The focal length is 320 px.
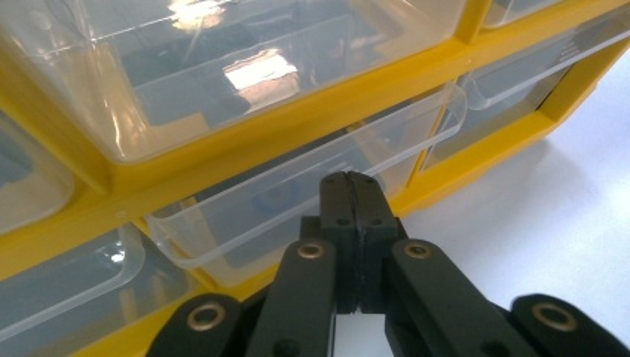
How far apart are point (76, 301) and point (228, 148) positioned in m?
0.060

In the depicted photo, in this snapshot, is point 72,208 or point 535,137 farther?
point 535,137

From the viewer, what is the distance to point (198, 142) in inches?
3.49

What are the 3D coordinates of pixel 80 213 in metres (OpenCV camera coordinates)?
(-0.057, 0.009, 0.078)

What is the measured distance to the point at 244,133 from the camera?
9.2cm

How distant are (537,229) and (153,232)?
0.218 metres

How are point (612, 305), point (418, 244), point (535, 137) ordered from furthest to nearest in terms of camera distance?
point (535, 137) → point (612, 305) → point (418, 244)

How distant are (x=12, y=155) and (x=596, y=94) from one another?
367 mm

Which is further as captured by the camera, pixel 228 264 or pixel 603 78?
pixel 603 78

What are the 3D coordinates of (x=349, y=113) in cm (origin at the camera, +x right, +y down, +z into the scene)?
(1.1, -2.1, 10.4)

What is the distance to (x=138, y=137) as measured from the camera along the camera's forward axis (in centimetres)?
8.2

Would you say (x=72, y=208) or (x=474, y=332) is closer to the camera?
(x=474, y=332)

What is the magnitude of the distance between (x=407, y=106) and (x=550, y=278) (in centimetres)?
14.8

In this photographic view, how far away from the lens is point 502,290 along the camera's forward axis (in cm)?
18.3

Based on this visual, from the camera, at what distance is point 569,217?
0.207 m

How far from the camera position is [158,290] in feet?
0.484

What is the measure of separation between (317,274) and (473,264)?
16.0 centimetres

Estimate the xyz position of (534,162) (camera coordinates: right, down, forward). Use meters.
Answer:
(0.158, -0.011, 0.230)

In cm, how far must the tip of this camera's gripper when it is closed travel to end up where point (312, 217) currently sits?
2.2

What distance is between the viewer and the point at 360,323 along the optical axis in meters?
0.174

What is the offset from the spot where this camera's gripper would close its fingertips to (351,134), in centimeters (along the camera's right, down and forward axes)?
(0.4, -2.3, 0.4)

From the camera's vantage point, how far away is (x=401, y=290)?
0.067 metres

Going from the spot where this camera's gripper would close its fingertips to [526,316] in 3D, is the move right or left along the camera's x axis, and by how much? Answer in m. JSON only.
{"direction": "right", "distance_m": 0.028}

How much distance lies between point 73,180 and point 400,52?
100 millimetres

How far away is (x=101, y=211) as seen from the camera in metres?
0.080

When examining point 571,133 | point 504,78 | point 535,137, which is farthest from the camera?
point 571,133

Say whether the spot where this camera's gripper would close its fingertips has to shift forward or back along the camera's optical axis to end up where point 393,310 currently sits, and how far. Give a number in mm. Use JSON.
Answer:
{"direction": "back", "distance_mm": 38}
